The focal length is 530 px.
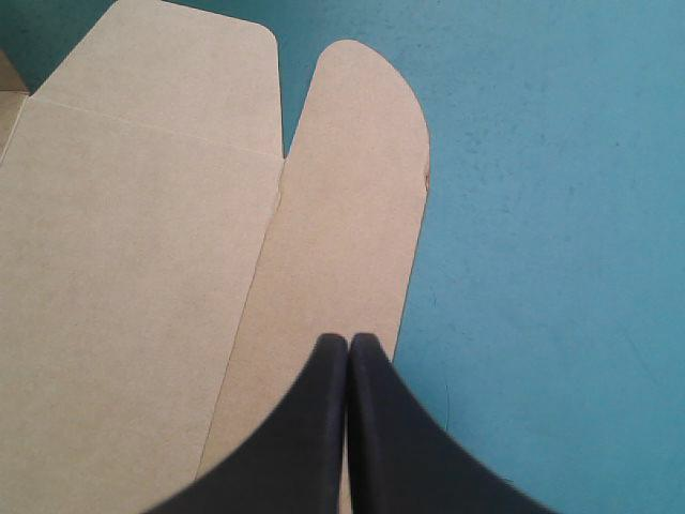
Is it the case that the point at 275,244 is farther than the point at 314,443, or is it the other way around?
the point at 275,244

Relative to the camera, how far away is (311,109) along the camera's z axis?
371mm

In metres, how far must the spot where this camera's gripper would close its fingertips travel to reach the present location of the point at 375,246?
0.22

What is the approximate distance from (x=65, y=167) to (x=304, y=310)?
19.7 centimetres

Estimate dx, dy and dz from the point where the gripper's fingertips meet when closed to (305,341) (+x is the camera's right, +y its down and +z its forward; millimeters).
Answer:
(-24, 36, 207)

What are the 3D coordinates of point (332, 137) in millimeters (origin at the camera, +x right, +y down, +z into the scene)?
(-6, -65, 365)

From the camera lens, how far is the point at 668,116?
13.74 inches

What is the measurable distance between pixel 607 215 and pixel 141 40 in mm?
348

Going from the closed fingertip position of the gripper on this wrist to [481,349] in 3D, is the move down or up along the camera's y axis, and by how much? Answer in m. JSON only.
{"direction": "down", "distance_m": 0.039}

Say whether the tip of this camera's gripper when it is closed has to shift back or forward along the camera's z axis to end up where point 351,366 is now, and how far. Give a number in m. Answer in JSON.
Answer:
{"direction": "back", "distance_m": 0.021}

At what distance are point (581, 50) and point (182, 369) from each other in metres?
0.34

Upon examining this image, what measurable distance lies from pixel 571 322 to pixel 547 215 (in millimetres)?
68

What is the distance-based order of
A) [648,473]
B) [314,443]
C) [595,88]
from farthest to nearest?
[595,88] > [648,473] > [314,443]

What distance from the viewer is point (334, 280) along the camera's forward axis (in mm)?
338

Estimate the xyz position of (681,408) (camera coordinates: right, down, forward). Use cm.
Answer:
(19.3, 10.0, 30.3)

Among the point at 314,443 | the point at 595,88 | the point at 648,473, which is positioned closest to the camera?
the point at 314,443

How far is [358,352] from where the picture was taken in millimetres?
107

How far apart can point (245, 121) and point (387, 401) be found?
0.31 m

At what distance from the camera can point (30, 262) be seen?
0.35 metres

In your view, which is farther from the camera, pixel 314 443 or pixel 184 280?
pixel 184 280

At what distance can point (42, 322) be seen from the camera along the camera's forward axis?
1.110 ft

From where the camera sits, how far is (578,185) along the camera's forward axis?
0.34 m

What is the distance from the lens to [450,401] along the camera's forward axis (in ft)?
1.03

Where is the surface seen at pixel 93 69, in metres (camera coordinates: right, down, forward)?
(-0.183, -0.120, 0.394)

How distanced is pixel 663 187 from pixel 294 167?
0.777ft

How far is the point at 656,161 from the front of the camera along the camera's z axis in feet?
1.12
